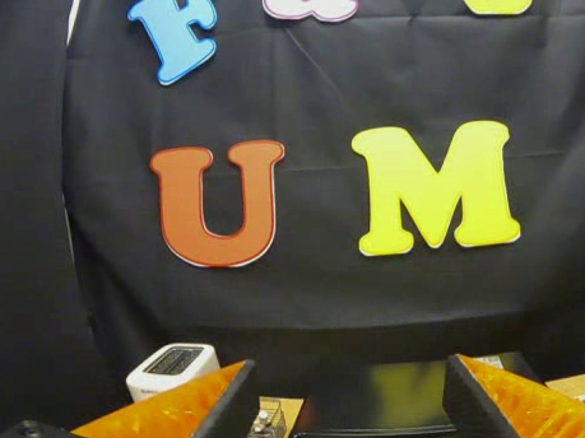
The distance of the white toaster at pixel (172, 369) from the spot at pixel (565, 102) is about 92.9 cm.
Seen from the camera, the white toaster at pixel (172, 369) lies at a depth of 61.6 cm.
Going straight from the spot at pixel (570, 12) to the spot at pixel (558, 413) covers 96.4 cm.
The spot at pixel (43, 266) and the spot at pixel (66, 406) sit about 37.7 cm from each other.
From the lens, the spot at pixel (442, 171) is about 72.3 cm away.
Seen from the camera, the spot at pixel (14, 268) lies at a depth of 69.4 cm.
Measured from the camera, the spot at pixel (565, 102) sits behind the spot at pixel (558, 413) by 56.9 cm.
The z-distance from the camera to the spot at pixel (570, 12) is 63.3 cm.
